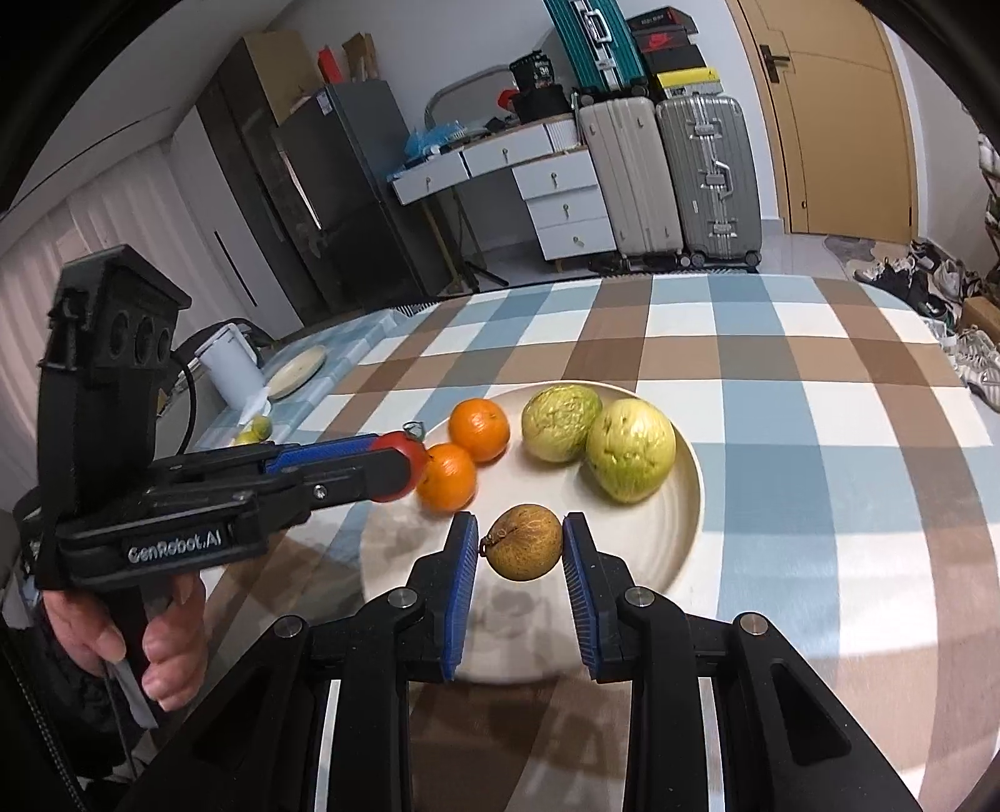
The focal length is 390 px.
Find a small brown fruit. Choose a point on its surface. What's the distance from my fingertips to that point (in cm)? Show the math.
Where the fingertips would meet: at (521, 538), depth ≈ 12.9 cm
Small brown fruit: at (523, 542), depth ≈ 12.1 cm
Forward = object depth - fingertip depth = 12.1 - 12.9 = -0.8 cm
Right of the fingertips ≈ 0.1 cm
Down from the fingertips ≈ -0.1 cm
Distance = √(forward² + right² + down²) = √((-0.8)² + 0.1² + (-0.1)²) = 0.8 cm
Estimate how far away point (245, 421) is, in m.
0.741
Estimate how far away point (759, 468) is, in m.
0.199
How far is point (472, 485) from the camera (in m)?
0.242
